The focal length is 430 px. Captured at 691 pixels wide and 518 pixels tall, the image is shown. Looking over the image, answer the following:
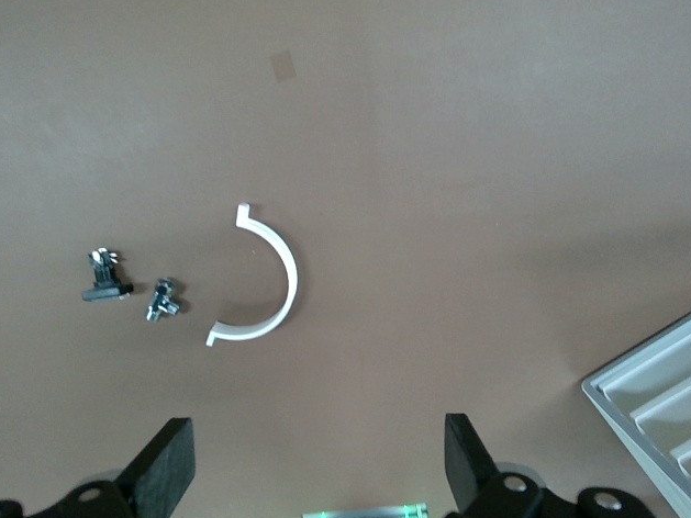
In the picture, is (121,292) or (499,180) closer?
(499,180)

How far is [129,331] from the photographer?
1.888ft

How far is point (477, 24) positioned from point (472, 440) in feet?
1.536

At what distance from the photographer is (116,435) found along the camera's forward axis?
24.46 inches

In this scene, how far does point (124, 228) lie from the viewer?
0.537 meters

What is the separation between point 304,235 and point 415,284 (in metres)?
0.154

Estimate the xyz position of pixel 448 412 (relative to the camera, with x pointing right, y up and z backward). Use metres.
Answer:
(0.145, -0.215, -0.591)

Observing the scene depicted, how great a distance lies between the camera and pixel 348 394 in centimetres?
59.0

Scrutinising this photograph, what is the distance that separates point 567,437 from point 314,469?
1.205 ft

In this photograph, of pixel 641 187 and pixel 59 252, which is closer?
pixel 641 187

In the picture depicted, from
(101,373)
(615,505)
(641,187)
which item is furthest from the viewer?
(101,373)

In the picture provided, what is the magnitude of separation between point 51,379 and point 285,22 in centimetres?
57.2

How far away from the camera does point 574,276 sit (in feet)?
1.747

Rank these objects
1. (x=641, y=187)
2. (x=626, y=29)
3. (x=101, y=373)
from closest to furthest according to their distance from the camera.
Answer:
(x=626, y=29) → (x=641, y=187) → (x=101, y=373)

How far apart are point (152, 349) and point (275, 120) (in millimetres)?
350

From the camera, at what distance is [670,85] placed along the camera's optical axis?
1.544 feet

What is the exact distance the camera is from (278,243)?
0.527 metres

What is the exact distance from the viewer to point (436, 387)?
58.2cm

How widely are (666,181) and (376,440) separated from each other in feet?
1.641

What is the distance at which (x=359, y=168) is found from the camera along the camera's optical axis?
1.665 ft

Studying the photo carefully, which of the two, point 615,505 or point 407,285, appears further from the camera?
point 407,285

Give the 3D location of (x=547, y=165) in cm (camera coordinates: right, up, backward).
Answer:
(23.8, 11.0, -49.8)

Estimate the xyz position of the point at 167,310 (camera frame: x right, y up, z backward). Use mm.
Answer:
(-231, -67, -553)
